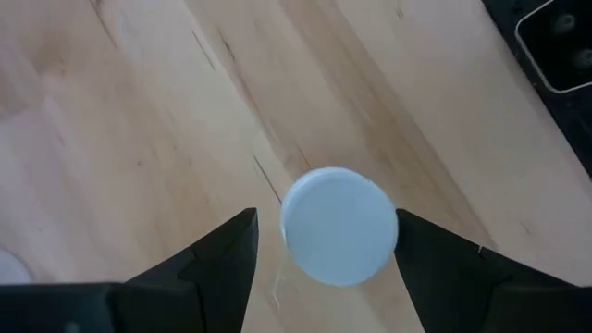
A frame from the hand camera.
Q: how far are the fingertips from the white cap @ (339, 223), in millimeters? Just the number.
Answer:
13
